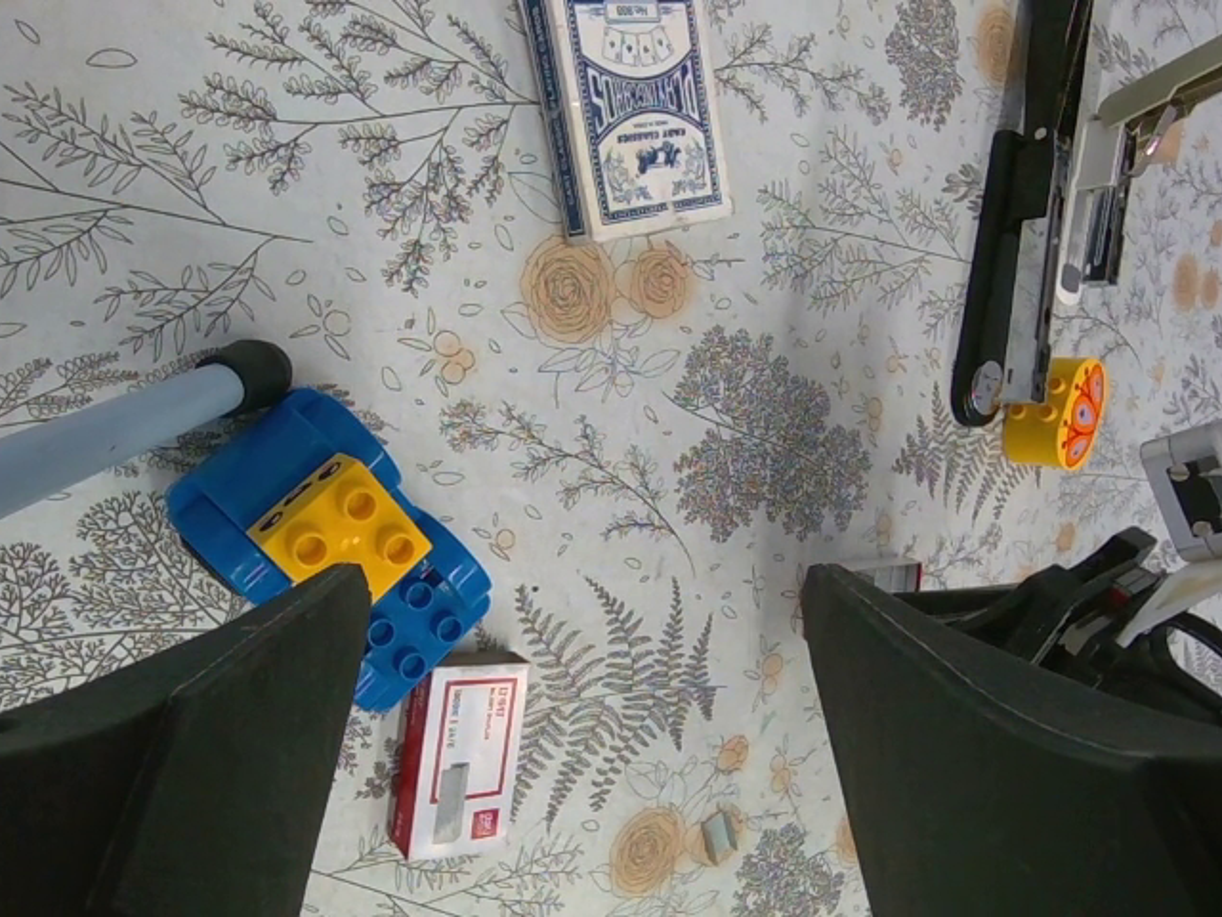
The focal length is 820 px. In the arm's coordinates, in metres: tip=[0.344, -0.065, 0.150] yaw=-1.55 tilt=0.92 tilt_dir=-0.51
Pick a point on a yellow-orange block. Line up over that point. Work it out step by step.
Yellow-orange block: at (337, 524)
Spot straight below the gripper: (383, 495)
Gap right in the image ~ -0.023 m
Gap up in the image ~ -0.002 m
Image right, in the arm's axes = (cos(yaw), sin(yaw)) = (cos(-1.55), sin(-1.55)) = (0.021, -1.000)
Image up, in the arm's axes = (-sin(yaw), cos(yaw)) = (1.000, 0.021)
Move = gap right * image right + gap up * image up = -0.023 * (0.021, -1.000) + (-0.002) * (1.000, 0.021) = (-0.002, 0.023) m
Target = tip + move = (0.344, -0.065) + (-0.002, 0.023) = (0.342, -0.042) m
Length of the move = sqrt((-0.002)**2 + 0.023**2) = 0.023 m
Lined up before moving (within 0.02 m)? 0.023 >= 0.02, so no
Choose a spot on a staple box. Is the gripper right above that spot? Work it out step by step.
Staple box: at (464, 705)
Spot straight below the gripper: (383, 495)
Gap right in the image ~ 0.029 m
Gap up in the image ~ -0.076 m
Image right, in the arm's axes = (cos(yaw), sin(yaw)) = (cos(-1.55), sin(-1.55)) = (0.021, -1.000)
Image up, in the arm's axes = (-sin(yaw), cos(yaw)) = (1.000, 0.021)
Move = gap right * image right + gap up * image up = 0.029 * (0.021, -1.000) + (-0.076) * (1.000, 0.021) = (-0.075, -0.031) m
Target = tip + move = (0.344, -0.065) + (-0.075, -0.031) = (0.269, -0.096) m
Length of the move = sqrt((-0.075)**2 + (-0.031)**2) = 0.081 m
Lined up (within 0.02 m)? 0.081 >= 0.02, so no
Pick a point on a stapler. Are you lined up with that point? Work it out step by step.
Stapler: at (1066, 163)
Spot straight below the gripper: (383, 495)
Gap right in the image ~ 0.356 m
Gap up in the image ~ 0.142 m
Image right, in the arm's axes = (cos(yaw), sin(yaw)) = (cos(-1.55), sin(-1.55)) = (0.021, -1.000)
Image up, in the arm's axes = (-sin(yaw), cos(yaw)) = (1.000, 0.021)
Move = gap right * image right + gap up * image up = 0.356 * (0.021, -1.000) + 0.142 * (1.000, 0.021) = (0.149, -0.353) m
Target = tip + move = (0.344, -0.065) + (0.149, -0.353) = (0.493, -0.418) m
Length of the move = sqrt(0.149**2 + (-0.353)**2) = 0.383 m
Lined up (within 0.02 m)? 0.383 >= 0.02, so no
